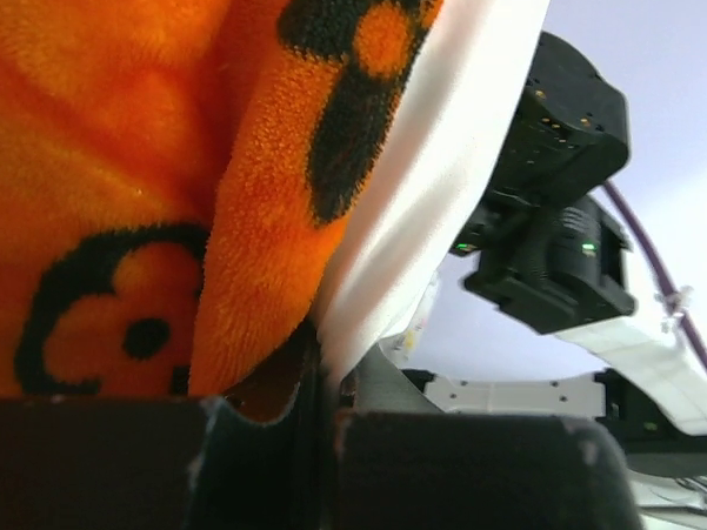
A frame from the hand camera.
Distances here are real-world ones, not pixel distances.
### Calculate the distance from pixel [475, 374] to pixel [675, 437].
0.482m.

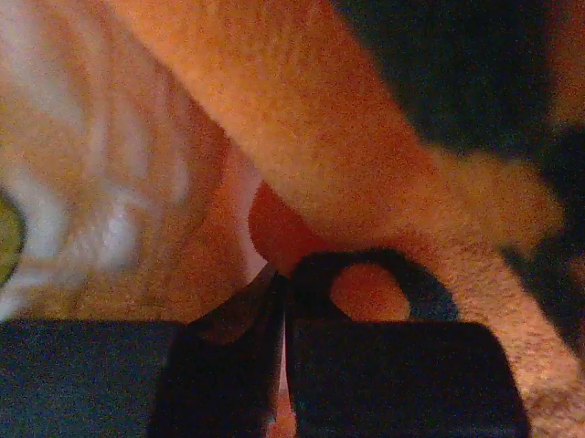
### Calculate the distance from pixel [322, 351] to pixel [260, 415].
0.047m.

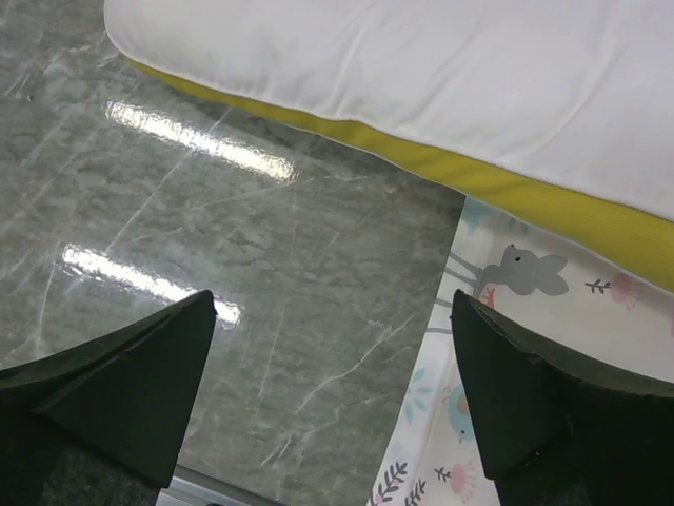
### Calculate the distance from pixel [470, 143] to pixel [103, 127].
0.313m.

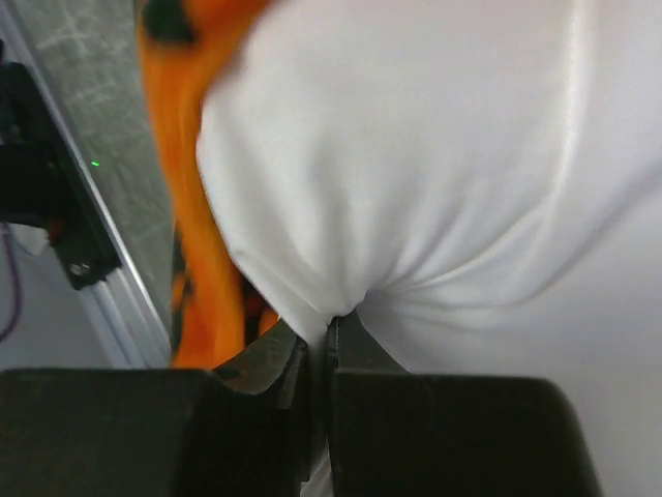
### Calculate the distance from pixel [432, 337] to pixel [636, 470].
0.110m.

